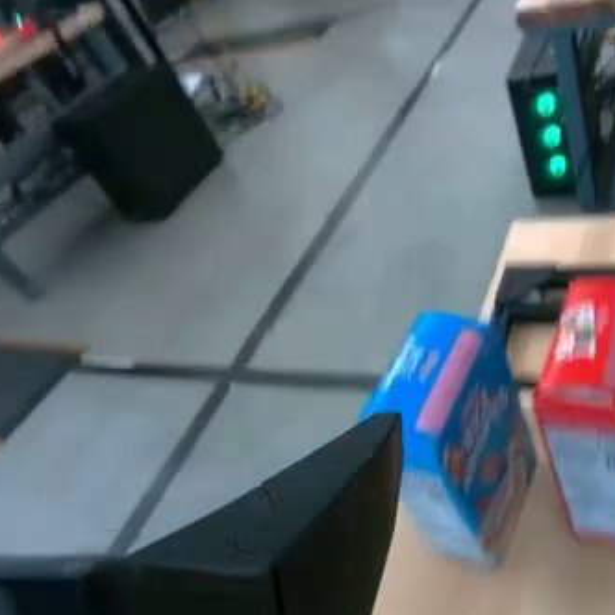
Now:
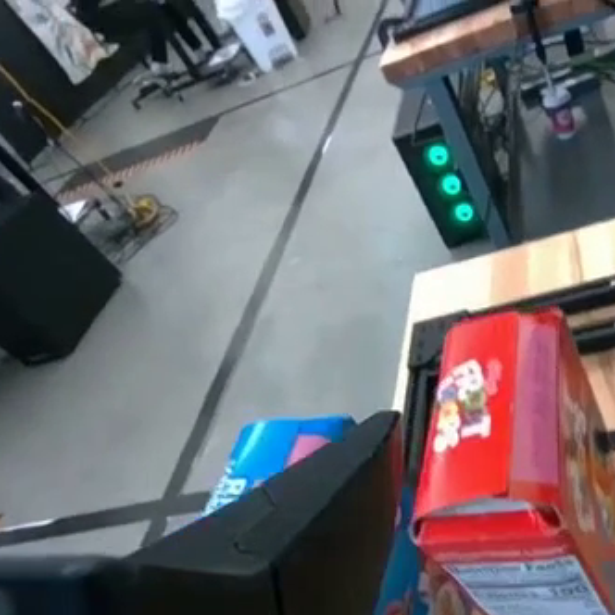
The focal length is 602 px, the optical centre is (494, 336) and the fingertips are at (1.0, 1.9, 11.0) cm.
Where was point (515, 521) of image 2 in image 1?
[603, 411]
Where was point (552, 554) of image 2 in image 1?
out of view
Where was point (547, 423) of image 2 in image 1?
out of view
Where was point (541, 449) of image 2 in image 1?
out of view
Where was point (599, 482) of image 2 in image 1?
out of view
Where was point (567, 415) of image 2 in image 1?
out of view
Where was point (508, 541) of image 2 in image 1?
[590, 421]
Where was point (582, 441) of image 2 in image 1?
out of view
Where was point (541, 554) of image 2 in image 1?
[609, 434]
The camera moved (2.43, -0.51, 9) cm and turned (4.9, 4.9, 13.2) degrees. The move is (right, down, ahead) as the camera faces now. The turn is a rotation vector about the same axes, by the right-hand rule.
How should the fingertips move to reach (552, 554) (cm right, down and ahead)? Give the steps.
Same point in image 1: out of view, so can't triangulate
Depth by eye: about 15.1 cm
Right of the camera = (x - centre x) * depth / focal length = (552 - 494) * 15.1 / 602 = 1.5 cm
Down from the camera = (y - centre y) * depth / focal length = (554 - 336) * 15.1 / 602 = 5.5 cm
From the fingertips = (right, down, depth) - fingertips = (1.5, 5.5, 15.1) - (1.0, 1.9, 11.0) = (0.5, 3.6, 4.1) cm
Between the fingers? no
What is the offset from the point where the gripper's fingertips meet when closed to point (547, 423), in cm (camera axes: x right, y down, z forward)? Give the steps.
Same point in image 1: out of view, so can't triangulate
Depth by eye: about 15.7 cm
Right of the camera = (x - centre x) * depth / focal length = (547 - 494) * 15.7 / 602 = 1.4 cm
Down from the camera = (y - centre y) * depth / focal length = (423 - 336) * 15.7 / 602 = 2.3 cm
From the fingertips = (right, down, depth) - fingertips = (1.4, 2.3, 15.7) - (1.0, 1.9, 11.0) = (0.4, 0.4, 4.7) cm
Between the fingers? no
